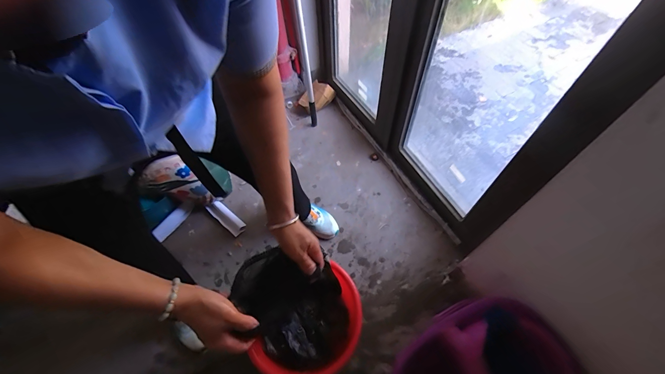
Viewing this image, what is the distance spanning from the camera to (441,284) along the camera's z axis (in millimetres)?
1028

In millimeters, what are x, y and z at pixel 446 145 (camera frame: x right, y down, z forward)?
(569, -204, 1409)

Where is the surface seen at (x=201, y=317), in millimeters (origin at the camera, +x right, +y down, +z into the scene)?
(-177, 175, 380)

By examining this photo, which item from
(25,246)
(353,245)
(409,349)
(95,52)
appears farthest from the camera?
(353,245)

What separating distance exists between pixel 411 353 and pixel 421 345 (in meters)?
0.030

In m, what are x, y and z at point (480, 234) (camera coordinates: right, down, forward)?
(0.519, 0.168, 0.988)

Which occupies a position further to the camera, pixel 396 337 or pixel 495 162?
pixel 495 162

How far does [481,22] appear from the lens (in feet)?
6.908

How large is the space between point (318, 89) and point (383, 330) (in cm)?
117.1

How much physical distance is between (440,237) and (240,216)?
0.834m

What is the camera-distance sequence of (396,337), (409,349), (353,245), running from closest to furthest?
(409,349) → (396,337) → (353,245)

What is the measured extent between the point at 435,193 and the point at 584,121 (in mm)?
573

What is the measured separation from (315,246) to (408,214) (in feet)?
2.550

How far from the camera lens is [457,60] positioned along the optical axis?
1841 millimetres

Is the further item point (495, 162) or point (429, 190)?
point (495, 162)

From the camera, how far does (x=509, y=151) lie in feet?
4.522

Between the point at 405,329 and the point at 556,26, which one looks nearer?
the point at 405,329

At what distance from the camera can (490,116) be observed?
1.490 meters

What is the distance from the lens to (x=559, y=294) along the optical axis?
688 millimetres

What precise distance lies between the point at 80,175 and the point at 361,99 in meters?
1.281

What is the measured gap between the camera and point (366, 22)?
2008 millimetres

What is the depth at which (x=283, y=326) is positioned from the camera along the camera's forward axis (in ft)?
2.611

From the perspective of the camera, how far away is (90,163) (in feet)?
0.805
